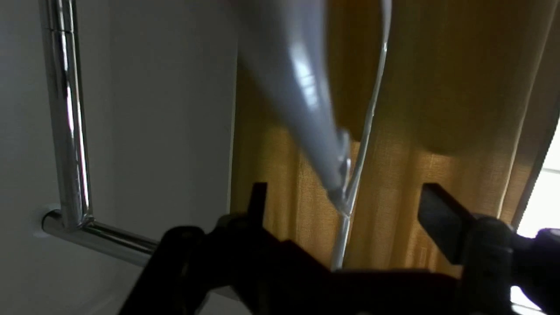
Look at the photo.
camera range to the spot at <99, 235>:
30.3 centimeters
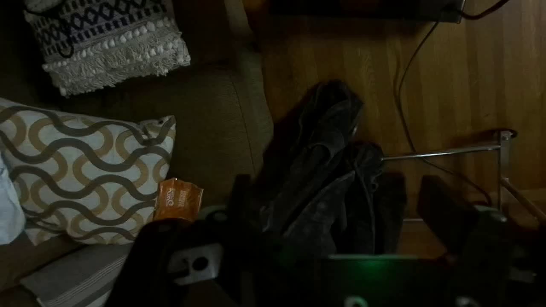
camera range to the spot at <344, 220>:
102.7 centimeters
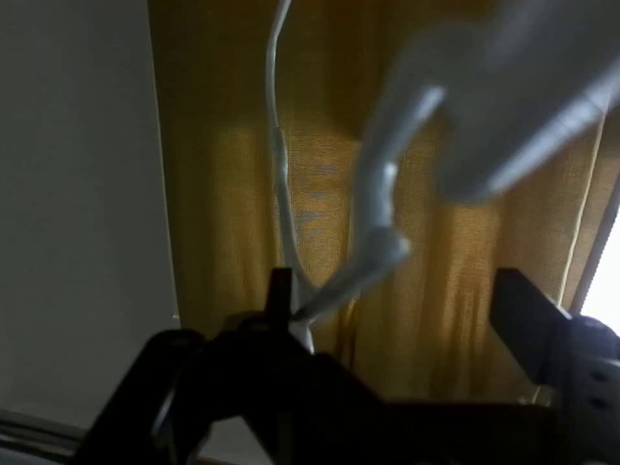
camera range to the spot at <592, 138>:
80.3 centimeters
